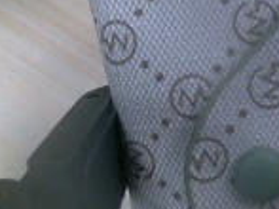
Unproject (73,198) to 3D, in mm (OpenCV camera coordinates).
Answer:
(-10, 15, 71)

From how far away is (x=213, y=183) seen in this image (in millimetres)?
76

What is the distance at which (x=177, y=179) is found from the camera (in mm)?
80

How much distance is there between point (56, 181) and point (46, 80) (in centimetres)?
7.1

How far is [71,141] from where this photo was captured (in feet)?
0.256

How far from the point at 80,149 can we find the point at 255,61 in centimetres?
3.4

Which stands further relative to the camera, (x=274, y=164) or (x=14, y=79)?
(x=14, y=79)

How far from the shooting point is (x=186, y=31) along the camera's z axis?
7.4cm

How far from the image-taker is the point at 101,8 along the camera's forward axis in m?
0.078

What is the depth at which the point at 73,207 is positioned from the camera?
0.072 m

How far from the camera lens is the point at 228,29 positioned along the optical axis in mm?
72

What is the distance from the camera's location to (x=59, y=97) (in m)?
0.137

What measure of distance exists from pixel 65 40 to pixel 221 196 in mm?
77

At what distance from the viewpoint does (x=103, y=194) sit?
82mm

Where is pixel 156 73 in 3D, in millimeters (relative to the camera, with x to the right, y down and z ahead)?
(3, -6, 77)

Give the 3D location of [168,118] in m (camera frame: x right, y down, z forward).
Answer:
(0.006, 0.003, 0.078)

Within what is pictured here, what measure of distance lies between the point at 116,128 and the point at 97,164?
0.038ft

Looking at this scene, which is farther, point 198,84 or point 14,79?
point 14,79

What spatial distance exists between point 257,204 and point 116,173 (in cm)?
3.0
